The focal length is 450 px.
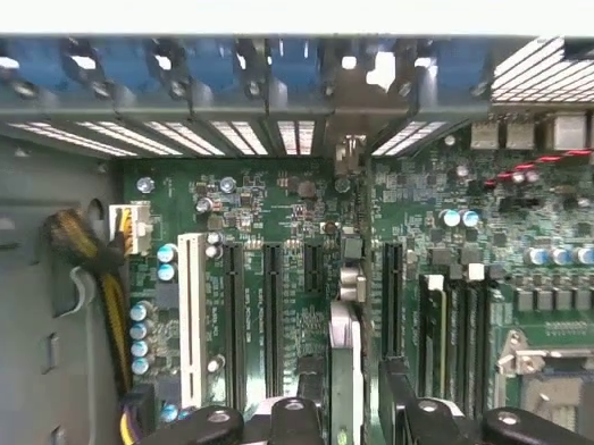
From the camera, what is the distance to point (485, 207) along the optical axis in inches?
8.99

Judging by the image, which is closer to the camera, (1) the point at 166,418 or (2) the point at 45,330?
(2) the point at 45,330

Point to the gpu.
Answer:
[346, 377]

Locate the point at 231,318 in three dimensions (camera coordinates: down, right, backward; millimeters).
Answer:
(49, -33, -229)

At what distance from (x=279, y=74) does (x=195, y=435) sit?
0.280 ft

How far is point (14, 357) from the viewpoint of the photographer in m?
0.155

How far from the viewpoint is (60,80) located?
0.374ft

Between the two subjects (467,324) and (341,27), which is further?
(467,324)

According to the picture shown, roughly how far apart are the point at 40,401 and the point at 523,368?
0.222 metres

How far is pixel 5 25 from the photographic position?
0.081 meters

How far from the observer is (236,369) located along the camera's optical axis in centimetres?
23.0

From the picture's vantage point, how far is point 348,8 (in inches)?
3.16

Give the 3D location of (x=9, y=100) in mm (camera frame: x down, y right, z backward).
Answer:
(-32, -76, -122)

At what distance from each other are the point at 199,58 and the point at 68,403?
0.158 metres

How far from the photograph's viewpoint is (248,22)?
0.080m

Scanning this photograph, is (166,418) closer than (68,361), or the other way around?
(68,361)

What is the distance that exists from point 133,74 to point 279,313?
0.481 feet

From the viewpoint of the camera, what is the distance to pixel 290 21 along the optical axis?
8.0 cm
